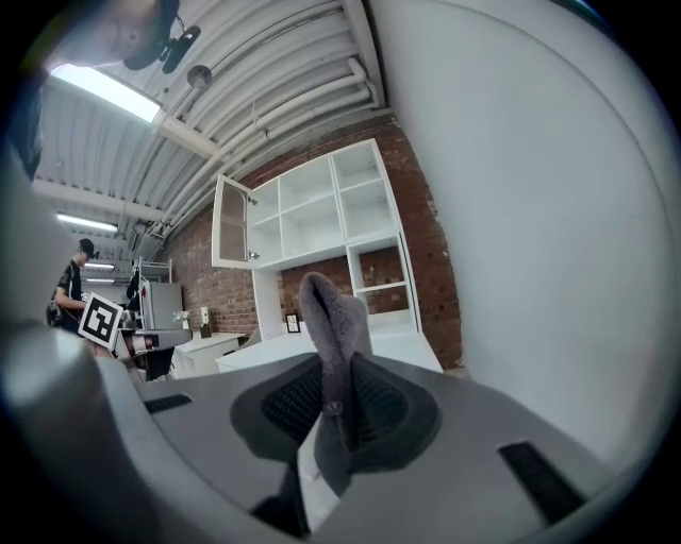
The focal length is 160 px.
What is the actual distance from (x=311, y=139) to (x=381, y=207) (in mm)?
1201

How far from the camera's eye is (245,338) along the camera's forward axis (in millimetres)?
1416

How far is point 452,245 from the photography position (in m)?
0.911

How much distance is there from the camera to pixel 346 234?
0.862m

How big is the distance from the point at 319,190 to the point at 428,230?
0.873 meters

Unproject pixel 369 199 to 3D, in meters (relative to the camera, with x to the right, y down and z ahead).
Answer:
(0.185, -0.491, 1.018)

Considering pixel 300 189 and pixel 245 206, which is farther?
pixel 300 189

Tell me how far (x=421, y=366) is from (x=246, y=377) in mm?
483

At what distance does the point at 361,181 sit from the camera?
111.6 centimetres

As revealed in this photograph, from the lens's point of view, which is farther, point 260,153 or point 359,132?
point 260,153

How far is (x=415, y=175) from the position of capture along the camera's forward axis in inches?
42.45

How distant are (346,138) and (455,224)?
1292 mm

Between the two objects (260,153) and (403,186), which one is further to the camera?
(260,153)

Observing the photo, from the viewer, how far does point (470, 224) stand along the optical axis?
662mm

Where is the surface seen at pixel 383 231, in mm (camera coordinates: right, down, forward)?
(213, -211, 799)

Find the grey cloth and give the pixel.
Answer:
[328, 313]

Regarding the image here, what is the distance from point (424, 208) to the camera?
1048mm

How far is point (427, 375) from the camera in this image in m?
0.068
